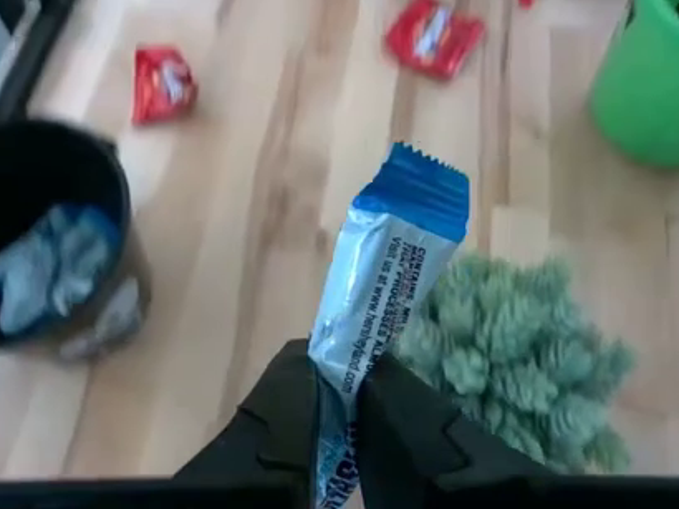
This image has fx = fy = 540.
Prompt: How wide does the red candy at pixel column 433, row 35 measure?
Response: That'd be about 70 millimetres.

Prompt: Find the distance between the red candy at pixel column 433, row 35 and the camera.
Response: I'd say 475 millimetres.

